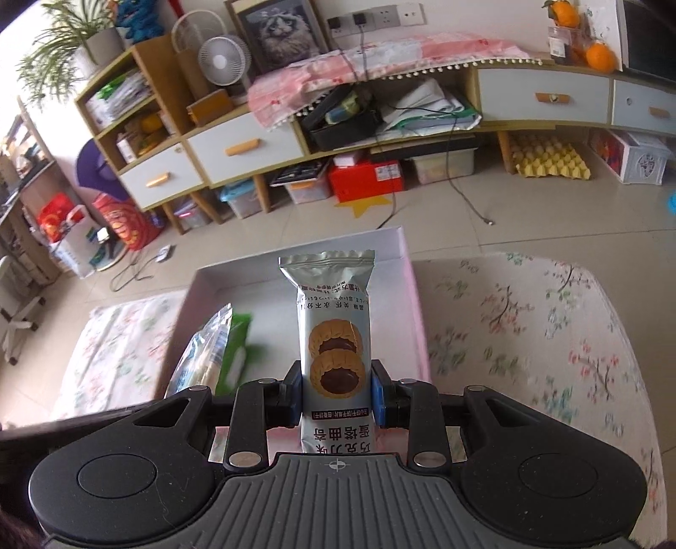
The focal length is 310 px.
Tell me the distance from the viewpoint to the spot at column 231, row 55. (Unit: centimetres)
Somewhere near 73.1 cm.
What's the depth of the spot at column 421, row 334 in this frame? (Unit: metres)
That's 0.228 m.
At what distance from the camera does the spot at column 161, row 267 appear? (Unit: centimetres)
It's 113.0 cm away.
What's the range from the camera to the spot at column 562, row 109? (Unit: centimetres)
Somewhere near 63.3 cm.
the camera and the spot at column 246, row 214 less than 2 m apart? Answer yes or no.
yes
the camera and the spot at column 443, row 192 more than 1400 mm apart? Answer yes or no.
no
